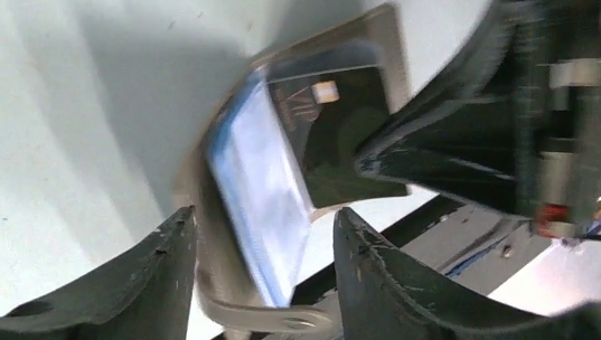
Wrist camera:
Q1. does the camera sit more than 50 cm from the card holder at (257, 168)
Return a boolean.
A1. False

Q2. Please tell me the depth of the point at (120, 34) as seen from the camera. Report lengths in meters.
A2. 0.179 m.

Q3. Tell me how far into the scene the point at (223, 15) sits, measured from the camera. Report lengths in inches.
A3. 7.9 in.

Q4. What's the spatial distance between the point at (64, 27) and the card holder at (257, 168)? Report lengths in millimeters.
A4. 101 mm.

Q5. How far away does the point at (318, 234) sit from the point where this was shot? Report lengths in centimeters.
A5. 28.6 cm.

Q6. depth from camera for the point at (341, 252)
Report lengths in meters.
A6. 0.131 m.

